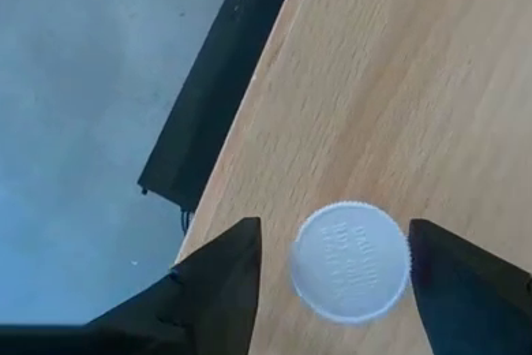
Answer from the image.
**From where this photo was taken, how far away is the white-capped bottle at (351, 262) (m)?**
0.085

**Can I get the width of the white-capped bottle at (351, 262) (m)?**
0.023

